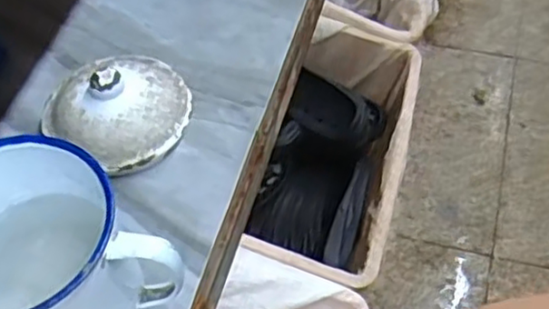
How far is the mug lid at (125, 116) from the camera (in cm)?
45.7
